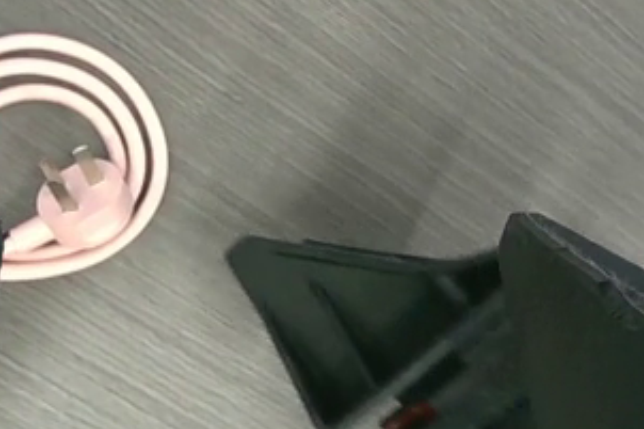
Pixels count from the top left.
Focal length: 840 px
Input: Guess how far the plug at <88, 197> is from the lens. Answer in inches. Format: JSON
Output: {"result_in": 13.4}
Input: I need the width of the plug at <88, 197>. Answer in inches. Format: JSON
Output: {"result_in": 1.5}
